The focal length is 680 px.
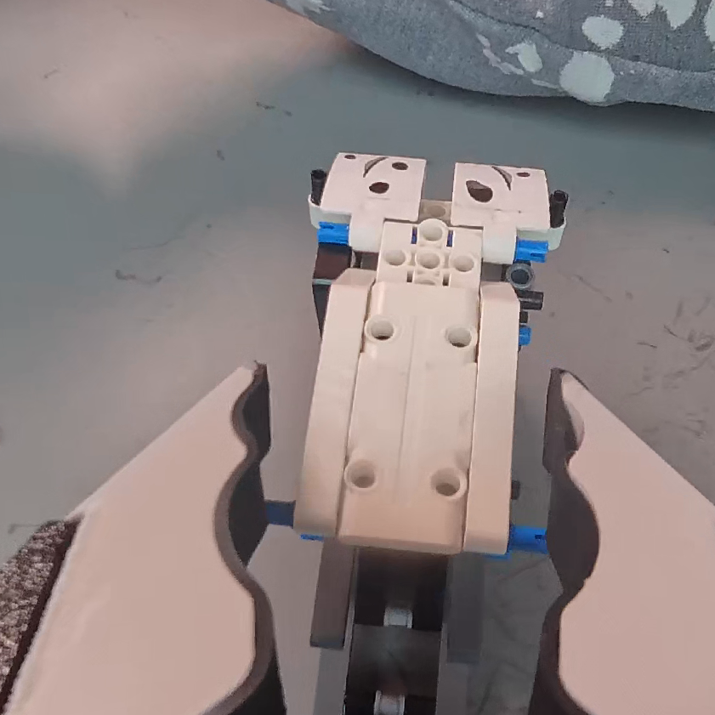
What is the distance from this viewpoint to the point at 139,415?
23.6cm

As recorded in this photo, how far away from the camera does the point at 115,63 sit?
13.21 inches

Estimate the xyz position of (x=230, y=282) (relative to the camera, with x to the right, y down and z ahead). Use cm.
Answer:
(-4.6, -2.4, 26.6)

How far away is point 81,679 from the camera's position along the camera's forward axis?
0.230 ft

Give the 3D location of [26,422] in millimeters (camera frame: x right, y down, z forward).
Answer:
(-109, 25, 237)

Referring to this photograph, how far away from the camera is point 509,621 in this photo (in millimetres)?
191

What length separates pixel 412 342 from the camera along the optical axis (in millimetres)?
147

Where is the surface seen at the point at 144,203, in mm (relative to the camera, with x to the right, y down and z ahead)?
(-83, -57, 289)

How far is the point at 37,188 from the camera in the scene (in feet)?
0.97

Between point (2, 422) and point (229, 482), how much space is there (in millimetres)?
169

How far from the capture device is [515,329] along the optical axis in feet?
0.48

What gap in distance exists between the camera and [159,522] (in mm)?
93

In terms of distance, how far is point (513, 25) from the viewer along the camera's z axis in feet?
0.86
